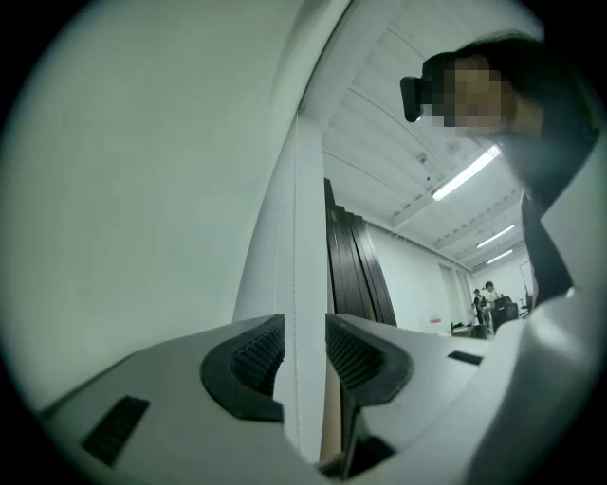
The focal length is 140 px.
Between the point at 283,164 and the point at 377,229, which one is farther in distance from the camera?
the point at 377,229

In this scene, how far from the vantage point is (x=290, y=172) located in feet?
1.698

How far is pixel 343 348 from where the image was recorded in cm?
8.0

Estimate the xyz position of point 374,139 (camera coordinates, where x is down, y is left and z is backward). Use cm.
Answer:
(-115.3, -77.3, -127.9)

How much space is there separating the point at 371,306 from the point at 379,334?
62.4cm

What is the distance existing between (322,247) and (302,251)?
0.068m

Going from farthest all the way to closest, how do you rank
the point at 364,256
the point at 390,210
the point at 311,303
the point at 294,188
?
the point at 390,210 > the point at 364,256 > the point at 294,188 > the point at 311,303

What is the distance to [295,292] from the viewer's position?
0.316 meters

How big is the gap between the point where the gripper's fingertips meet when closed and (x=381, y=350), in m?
0.067

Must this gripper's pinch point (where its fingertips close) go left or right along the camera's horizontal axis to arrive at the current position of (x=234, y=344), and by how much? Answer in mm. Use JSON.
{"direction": "left", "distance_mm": 42}

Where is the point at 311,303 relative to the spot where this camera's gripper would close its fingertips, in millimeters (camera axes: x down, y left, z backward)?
(86, -9, -208)

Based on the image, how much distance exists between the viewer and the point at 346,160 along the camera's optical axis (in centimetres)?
154.9

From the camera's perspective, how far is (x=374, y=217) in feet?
7.599

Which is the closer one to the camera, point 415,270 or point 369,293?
point 369,293

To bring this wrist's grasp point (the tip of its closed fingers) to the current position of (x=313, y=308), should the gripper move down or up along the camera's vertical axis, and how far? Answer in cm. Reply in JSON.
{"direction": "down", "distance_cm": 9.7}

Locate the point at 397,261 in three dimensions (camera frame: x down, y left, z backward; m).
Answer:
(0.334, -1.714, -2.331)

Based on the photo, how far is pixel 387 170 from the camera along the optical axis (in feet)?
5.247

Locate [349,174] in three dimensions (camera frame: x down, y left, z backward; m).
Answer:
(-0.909, -0.596, -1.724)

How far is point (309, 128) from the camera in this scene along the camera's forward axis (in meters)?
0.854

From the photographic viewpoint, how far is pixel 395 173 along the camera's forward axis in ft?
5.287

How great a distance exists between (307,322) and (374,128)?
1.797m

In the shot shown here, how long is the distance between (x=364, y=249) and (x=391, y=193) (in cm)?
175.2

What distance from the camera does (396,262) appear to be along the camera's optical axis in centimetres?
230.6

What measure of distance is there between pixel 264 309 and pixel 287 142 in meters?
0.746

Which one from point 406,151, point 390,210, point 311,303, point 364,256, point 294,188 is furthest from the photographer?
point 390,210

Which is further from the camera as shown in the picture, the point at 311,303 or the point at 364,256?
the point at 364,256

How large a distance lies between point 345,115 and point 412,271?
280.9cm
